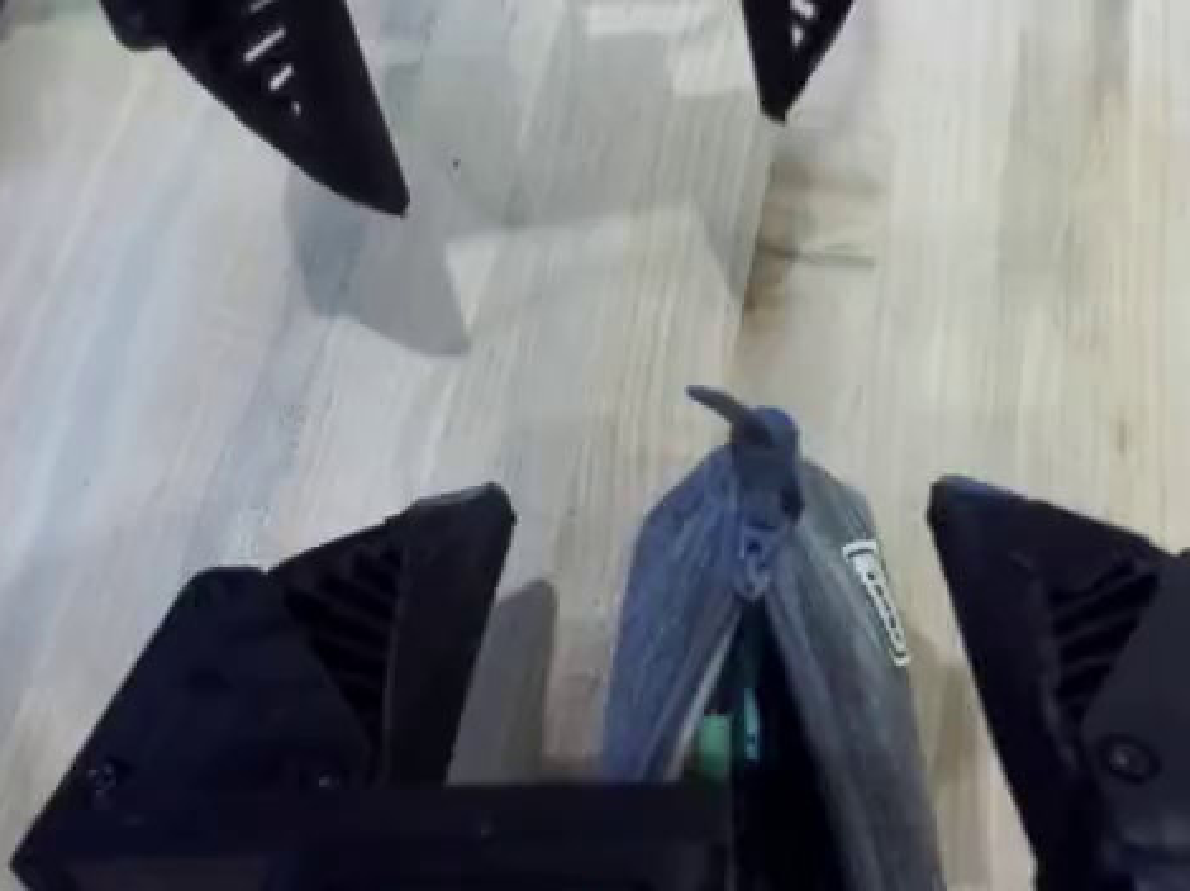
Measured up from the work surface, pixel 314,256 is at 0.0 centimeters.
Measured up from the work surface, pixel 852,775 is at 9.2 centimeters.
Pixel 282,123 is 11.3 centimeters above the work surface.
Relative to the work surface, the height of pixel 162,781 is 21.2 centimeters.
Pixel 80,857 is 21.9 centimeters above the work surface.
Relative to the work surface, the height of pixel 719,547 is 8.6 centimeters.
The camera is 30.9 centimeters above the work surface.
